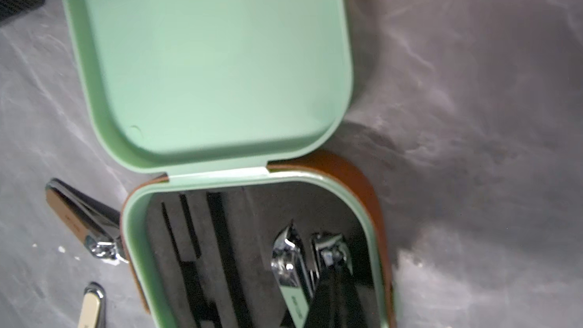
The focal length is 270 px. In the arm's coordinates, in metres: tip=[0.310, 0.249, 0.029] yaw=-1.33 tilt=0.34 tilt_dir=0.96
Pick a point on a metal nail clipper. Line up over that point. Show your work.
Metal nail clipper: pixel (328, 249)
Going straight down, the gripper lands at: (326, 274)
Error right in the picture ~ 0.000 m
Error up in the picture ~ 0.009 m
Picture right, in the arm's axes = (cos(yaw), sin(yaw)) = (cos(-1.33), sin(-1.33)) = (0.238, -0.971)
Picture up, in the arm's axes = (-sin(yaw), cos(yaw)) = (0.971, 0.238)
Move = error right * picture right + error up * picture up = 0.000 * (0.238, -0.971) + 0.009 * (0.971, 0.238) = (0.009, 0.002) m
Goal = tip + move = (0.310, 0.249) + (0.009, 0.002) = (0.319, 0.251) m
Length of the move = sqrt(0.009**2 + 0.002**2) = 0.009 m
Lined up before the move (within 0.02 m)? 0.009 < 0.02, so yes
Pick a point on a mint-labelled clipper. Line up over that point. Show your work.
Mint-labelled clipper: pixel (290, 269)
Going straight down, the gripper lands at: (326, 274)
Error right in the picture ~ -0.015 m
Error up in the picture ~ -0.001 m
Picture right, in the arm's axes = (cos(yaw), sin(yaw)) = (cos(-1.33), sin(-1.33)) = (0.238, -0.971)
Picture up, in the arm's axes = (-sin(yaw), cos(yaw)) = (0.971, 0.238)
Move = error right * picture right + error up * picture up = -0.015 * (0.238, -0.971) + (-0.001) * (0.971, 0.238) = (-0.005, 0.014) m
Goal = tip + move = (0.310, 0.249) + (-0.005, 0.014) = (0.305, 0.263) m
Length of the move = sqrt((-0.005)**2 + 0.014**2) = 0.015 m
Lined up before the move (within 0.02 m)? 0.015 < 0.02, so yes
